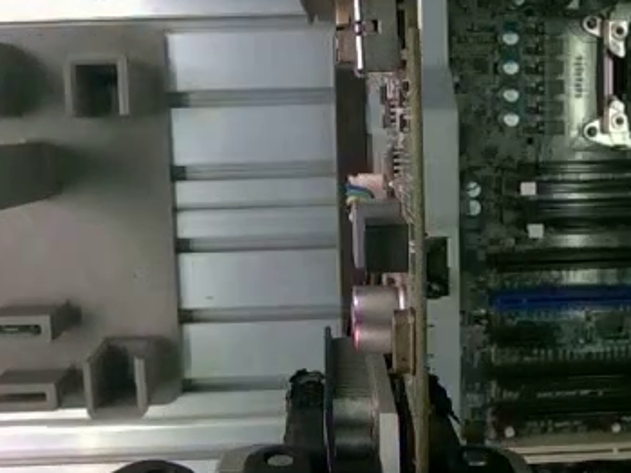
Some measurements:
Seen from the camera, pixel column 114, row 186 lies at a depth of 0.385 meters.
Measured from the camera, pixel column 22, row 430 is 0.410 meters away.
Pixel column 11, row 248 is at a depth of 0.389 meters.
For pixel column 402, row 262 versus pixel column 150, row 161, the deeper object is pixel column 150, row 161.
